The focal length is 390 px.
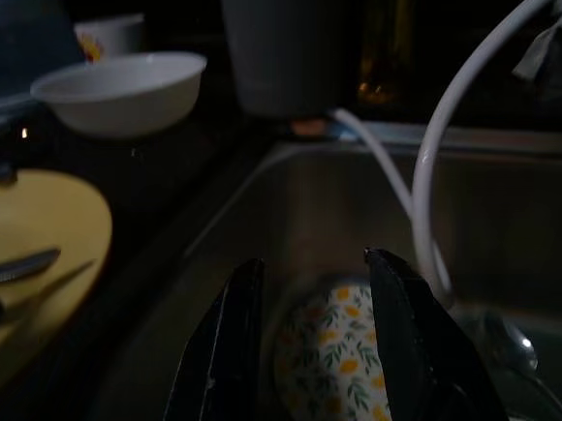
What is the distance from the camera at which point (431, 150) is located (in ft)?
0.753

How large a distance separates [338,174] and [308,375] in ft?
0.633

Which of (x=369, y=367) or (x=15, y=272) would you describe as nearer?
(x=15, y=272)

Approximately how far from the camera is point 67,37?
480 millimetres

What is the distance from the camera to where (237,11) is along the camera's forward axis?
0.334 m

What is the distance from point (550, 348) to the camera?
36.0 cm

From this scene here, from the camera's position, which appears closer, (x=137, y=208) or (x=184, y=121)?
(x=137, y=208)

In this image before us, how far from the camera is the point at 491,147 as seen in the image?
33.6 centimetres

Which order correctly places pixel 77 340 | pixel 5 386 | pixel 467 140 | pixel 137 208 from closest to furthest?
pixel 5 386 < pixel 77 340 < pixel 137 208 < pixel 467 140

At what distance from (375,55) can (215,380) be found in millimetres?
360

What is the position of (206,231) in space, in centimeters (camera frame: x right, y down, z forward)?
(-5.2, 1.4, 27.2)

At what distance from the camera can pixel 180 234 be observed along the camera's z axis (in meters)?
0.251

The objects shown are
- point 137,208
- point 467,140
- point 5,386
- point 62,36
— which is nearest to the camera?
point 5,386

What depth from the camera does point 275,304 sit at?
0.399 metres

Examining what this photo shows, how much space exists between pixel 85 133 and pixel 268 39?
0.181 m

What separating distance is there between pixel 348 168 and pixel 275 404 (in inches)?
8.99

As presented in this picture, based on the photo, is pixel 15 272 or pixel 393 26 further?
pixel 393 26

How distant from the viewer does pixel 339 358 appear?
0.369 metres

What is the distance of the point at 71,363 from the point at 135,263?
5.9 cm

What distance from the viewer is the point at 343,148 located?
0.369 metres

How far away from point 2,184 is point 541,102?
0.419m

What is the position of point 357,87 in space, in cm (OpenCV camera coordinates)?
(7.7, -12.5, 38.8)

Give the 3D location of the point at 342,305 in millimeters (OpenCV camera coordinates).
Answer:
(65, 99, 407)
